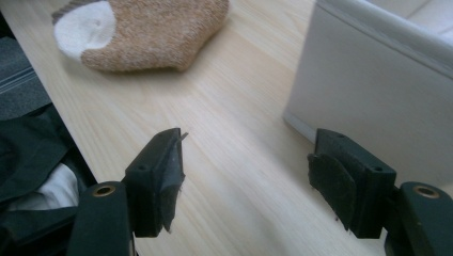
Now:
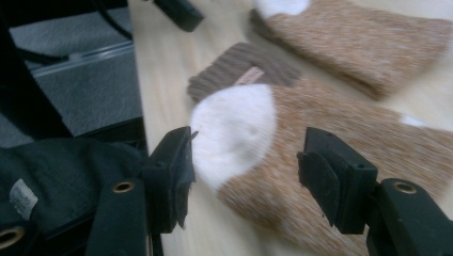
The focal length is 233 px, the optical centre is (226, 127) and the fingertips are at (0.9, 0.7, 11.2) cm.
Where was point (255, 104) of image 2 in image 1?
[97, 9]
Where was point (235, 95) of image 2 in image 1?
[82, 8]
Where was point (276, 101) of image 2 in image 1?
[111, 6]
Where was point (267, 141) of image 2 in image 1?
[110, 28]
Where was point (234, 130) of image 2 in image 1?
[86, 27]
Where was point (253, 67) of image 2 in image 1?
out of view
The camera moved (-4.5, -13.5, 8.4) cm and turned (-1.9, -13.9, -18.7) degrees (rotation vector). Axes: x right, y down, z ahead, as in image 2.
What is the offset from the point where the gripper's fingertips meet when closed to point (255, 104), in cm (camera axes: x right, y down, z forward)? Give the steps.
Match in image 1: (97, 9)
Lens distortion: small
Without the rotation = (97, 9) rotated by (1.9, 13.9, 18.7) degrees = (202, -16)
Parallax in y = -16 - 104 = -120 px
Pixels from centre = -16 - 127 = -143 px
Depth = (focal length * move down - pixels from centre * move ahead) / parallax = (233 * (-13.5) - (-143) * 8.4) / (-120) = (-3145.5 - (-1201.2)) / (-120) = -1944.3 / (-120) = 16.2 cm
Right of the camera = (x - centre x) * depth / focal length = (255 - 226) * 16.2 / 233 = 2.0 cm
Down from the camera = (y - centre y) * depth / focal length = (104 - 127) * 16.2 / 233 = -1.6 cm
Offset = (right, down, depth) - fingertips = (2.0, -1.6, 16.2) - (0.9, 0.7, 11.2) = (1.1, -2.3, 5.0) cm
Between the fingers? no
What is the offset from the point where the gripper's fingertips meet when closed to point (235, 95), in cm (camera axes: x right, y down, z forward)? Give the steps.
Match in image 1: (82, 8)
Lens distortion: small
Without the rotation = (82, 8) rotated by (1.9, 13.9, 18.7) degrees = (190, -19)
Parallax in y = -19 - 95 = -114 px
Pixels from centre = -19 - 127 = -146 px
Depth = (focal length * move down - pixels from centre * move ahead) / parallax = (233 * (-13.5) - (-146) * 8.4) / (-114) = (-3145.5 - (-1226.4)) / (-114) = -1919.1 / (-114) = 16.8 cm
Right of the camera = (x - centre x) * depth / focal length = (235 - 226) * 16.8 / 233 = 0.6 cm
Down from the camera = (y - centre y) * depth / focal length = (95 - 127) * 16.8 / 233 = -2.3 cm
Offset = (right, down, depth) - fingertips = (0.6, -2.3, 16.8) - (0.9, 0.7, 11.2) = (-0.3, -3.0, 5.6) cm
Between the fingers? no
